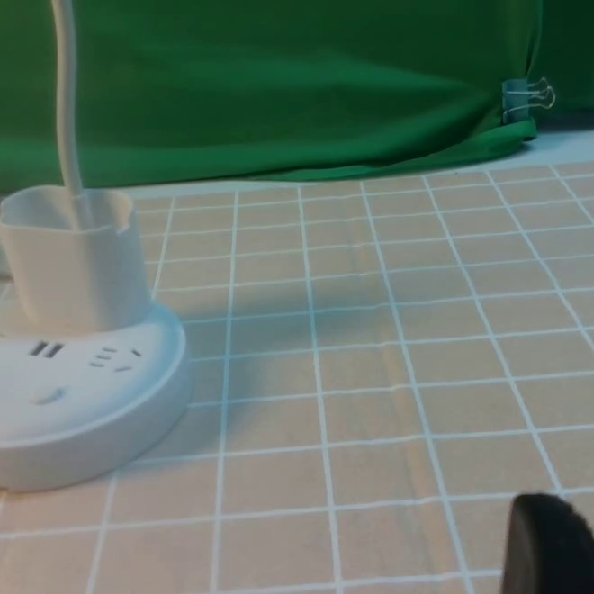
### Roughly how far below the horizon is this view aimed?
32°

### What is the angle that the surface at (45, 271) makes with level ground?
89°

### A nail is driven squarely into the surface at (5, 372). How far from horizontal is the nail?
90°

